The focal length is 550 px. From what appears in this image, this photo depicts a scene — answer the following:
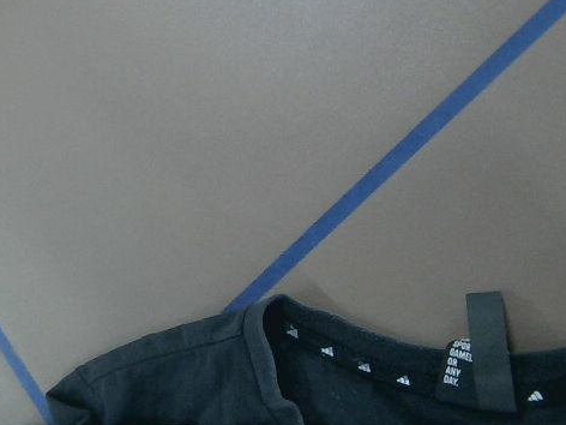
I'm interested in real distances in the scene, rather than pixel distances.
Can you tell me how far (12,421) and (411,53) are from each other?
340 mm

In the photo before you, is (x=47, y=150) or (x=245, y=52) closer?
(x=245, y=52)

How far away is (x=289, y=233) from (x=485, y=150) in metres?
0.11

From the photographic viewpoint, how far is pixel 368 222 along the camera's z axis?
0.961 feet

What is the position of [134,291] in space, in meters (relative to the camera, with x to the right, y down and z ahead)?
(-0.090, 0.048, 0.337)

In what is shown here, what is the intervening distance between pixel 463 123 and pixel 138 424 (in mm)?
251

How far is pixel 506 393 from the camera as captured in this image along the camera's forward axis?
0.857 ft

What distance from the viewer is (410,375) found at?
277mm

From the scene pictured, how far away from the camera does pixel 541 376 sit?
0.26 meters

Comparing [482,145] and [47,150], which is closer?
[482,145]

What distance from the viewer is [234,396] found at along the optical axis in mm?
310

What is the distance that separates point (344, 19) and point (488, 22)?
0.07 m

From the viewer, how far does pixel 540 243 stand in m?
0.27

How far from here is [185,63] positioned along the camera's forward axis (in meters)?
0.34

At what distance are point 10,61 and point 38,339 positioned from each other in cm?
19.3

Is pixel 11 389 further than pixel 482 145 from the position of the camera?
Yes

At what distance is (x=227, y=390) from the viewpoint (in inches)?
12.26

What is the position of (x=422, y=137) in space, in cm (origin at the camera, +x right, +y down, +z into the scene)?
(7.2, -3.9, 28.6)

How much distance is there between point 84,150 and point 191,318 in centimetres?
13.1

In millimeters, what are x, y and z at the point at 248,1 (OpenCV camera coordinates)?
(-20, -124, 324)

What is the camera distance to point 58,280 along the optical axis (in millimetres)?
356

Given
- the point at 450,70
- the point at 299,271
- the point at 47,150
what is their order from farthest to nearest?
1. the point at 47,150
2. the point at 299,271
3. the point at 450,70

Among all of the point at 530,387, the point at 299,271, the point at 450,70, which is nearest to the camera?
the point at 530,387
